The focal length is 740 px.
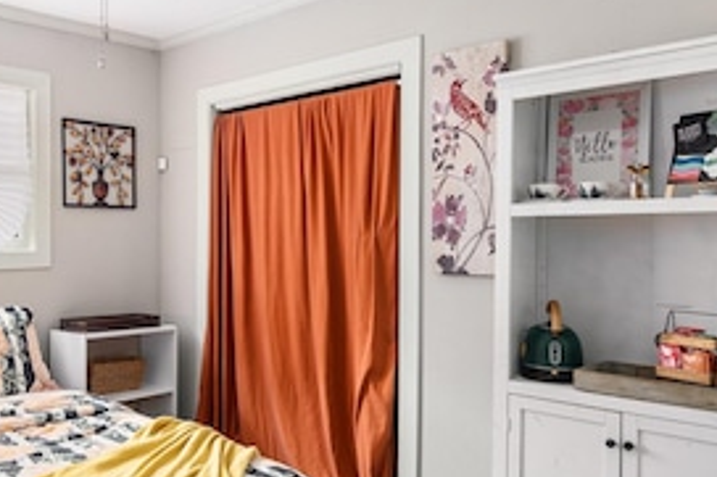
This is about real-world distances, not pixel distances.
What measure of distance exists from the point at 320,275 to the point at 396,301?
443 millimetres

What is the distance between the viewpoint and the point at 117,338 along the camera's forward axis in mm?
4226

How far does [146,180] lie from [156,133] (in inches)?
12.6

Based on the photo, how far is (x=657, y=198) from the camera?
2676 mm

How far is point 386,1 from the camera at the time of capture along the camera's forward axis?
3.55 metres

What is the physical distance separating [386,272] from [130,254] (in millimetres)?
1708

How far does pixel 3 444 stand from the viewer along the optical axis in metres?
2.59

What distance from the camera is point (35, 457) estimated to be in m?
2.48

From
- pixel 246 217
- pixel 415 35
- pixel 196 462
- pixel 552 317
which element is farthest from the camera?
pixel 246 217

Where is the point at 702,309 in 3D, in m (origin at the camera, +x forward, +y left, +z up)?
(2.80, -1.12, -0.24)

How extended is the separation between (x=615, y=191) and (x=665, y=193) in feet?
0.55

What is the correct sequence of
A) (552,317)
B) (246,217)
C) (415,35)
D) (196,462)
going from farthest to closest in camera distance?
(246,217) > (415,35) > (552,317) > (196,462)

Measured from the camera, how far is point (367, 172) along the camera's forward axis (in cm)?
368

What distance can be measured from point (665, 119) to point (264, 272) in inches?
81.6

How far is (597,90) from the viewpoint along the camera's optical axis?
9.77ft

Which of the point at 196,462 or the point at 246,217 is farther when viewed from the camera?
the point at 246,217

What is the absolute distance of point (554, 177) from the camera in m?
3.05

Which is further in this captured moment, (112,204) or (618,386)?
(112,204)

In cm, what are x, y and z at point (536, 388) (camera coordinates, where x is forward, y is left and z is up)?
(276, -59, -52)

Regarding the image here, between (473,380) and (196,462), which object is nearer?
(196,462)

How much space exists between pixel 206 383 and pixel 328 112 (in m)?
1.71

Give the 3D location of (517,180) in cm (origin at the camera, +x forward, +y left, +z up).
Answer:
(292, -56, 22)

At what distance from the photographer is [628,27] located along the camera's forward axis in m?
2.92
